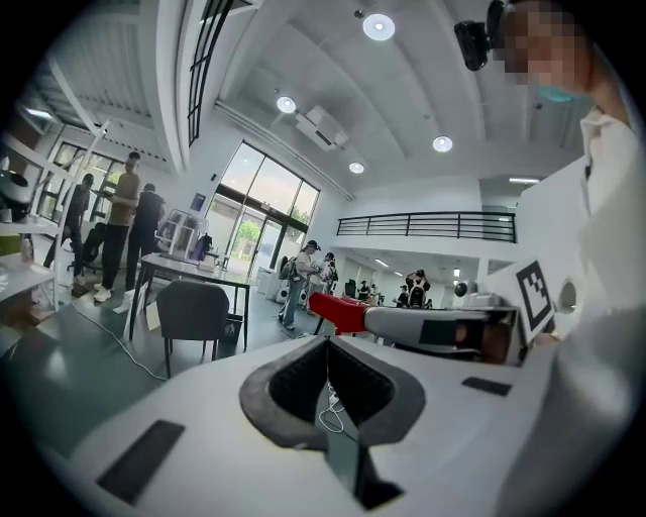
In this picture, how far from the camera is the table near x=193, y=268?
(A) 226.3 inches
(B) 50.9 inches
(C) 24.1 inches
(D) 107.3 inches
B
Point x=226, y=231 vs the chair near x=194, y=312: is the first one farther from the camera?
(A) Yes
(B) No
A
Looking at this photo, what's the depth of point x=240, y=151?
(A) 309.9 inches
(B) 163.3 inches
B
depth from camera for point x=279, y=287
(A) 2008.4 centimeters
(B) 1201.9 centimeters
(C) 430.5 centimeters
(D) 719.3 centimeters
C
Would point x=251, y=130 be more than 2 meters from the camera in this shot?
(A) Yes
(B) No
A
